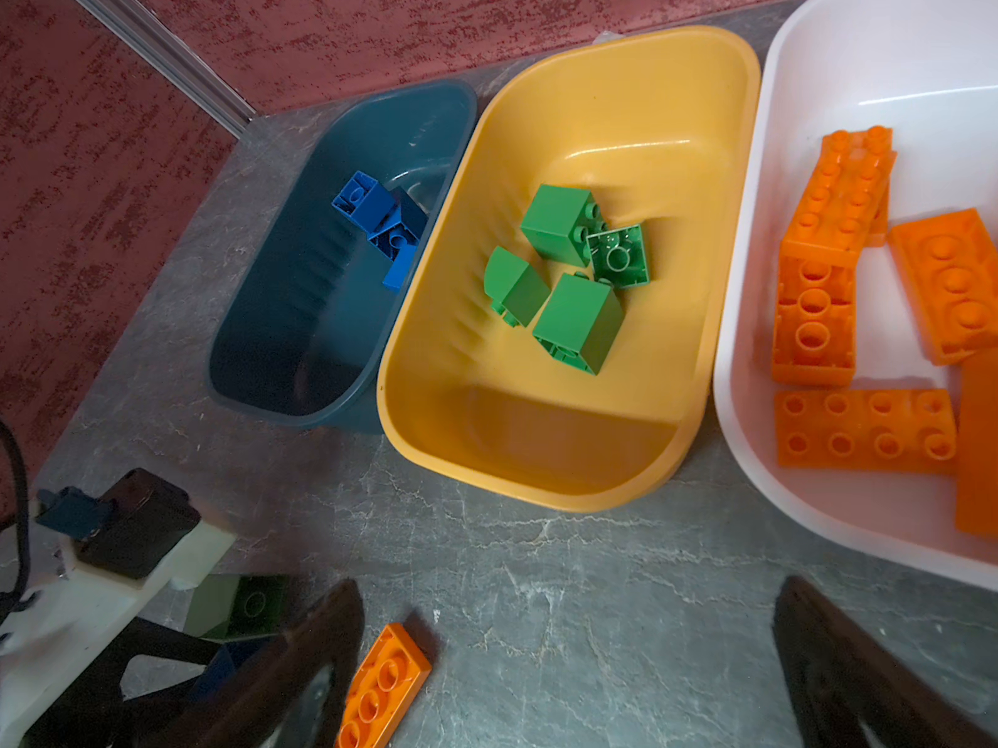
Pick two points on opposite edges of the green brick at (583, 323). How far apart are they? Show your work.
True size: about 4.2 cm
Endpoints: (545, 305), (614, 337)
Size in the image = sqrt((614 - 545)^2 + (337 - 305)^2) = 76 px
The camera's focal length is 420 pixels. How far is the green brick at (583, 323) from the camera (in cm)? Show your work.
Distance from the camera = focal length * true size / size in the image = 420 * 4.2 / 76 = 23.2 cm
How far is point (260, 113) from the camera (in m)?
0.627
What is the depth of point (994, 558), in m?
0.152
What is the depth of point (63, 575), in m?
0.160
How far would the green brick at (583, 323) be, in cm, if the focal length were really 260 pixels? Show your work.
Distance from the camera = focal length * true size / size in the image = 260 * 4.2 / 76 = 14.4 cm
